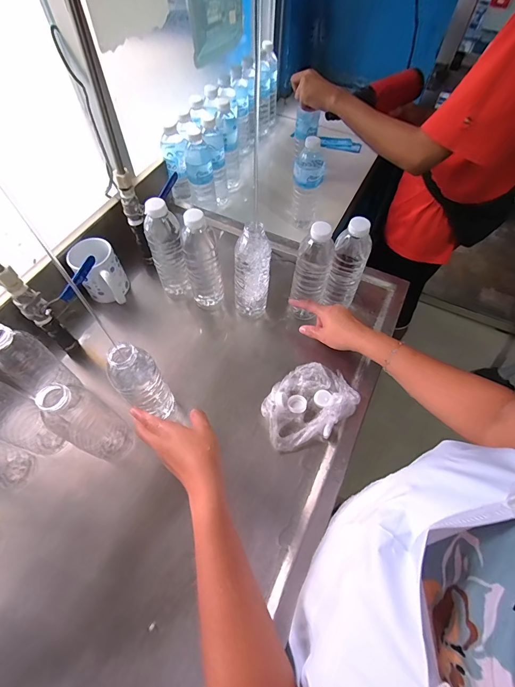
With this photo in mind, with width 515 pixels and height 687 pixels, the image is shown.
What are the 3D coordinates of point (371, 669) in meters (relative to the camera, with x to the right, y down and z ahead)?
(0.073, 0.208, 0.210)

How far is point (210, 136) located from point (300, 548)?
820 millimetres

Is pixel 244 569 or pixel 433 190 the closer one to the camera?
pixel 244 569

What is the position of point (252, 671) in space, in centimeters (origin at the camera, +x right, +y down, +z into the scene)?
(-0.4, 28.4, 28.5)

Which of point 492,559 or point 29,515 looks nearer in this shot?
point 492,559

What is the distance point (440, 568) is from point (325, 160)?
3.478 ft

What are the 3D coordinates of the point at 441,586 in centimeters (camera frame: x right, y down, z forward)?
(12.7, 16.7, 22.6)

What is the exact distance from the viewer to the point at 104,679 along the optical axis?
1.274 feet

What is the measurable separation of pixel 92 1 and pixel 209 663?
1.063 meters

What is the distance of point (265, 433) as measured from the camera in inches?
21.66

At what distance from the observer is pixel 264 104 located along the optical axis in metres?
1.006

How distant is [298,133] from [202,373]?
26.93 inches

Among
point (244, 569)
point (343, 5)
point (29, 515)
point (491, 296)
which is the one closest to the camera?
point (244, 569)

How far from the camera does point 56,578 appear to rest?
428 mm

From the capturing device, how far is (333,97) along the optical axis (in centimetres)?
71.0

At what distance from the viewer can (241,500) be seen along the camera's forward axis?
49.5 cm

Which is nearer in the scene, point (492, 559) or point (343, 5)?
point (492, 559)

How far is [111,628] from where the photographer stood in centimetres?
41.1

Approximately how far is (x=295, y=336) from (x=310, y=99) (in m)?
0.539

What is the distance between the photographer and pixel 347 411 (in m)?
0.556

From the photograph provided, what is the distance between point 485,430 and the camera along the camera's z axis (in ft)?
1.380

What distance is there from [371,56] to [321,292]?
1.034 m

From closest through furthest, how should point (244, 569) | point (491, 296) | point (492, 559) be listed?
point (492, 559)
point (244, 569)
point (491, 296)
